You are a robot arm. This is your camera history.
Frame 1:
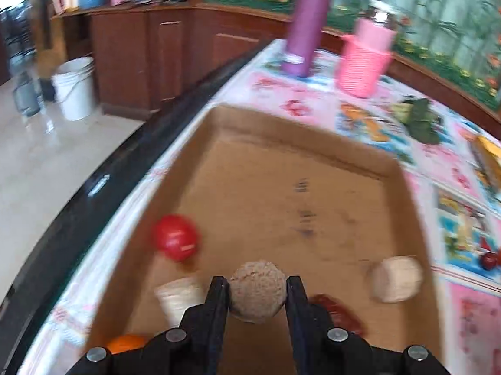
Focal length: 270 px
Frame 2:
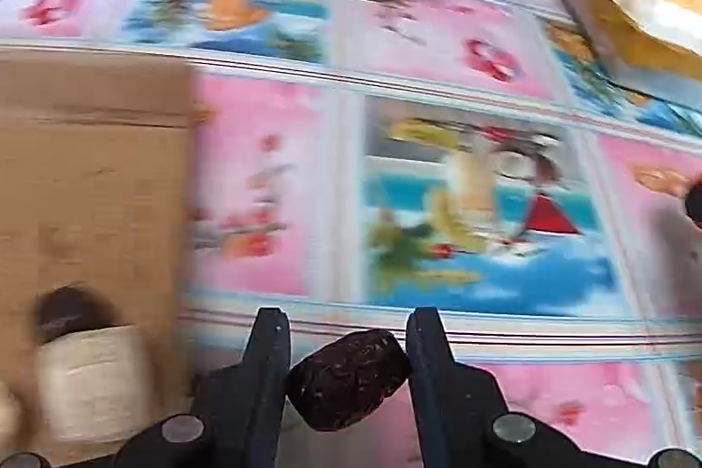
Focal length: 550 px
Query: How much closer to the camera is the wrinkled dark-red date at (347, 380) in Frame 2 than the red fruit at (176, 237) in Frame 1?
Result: 2.1 inches
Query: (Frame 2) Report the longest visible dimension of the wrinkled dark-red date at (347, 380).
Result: 1.1 inches
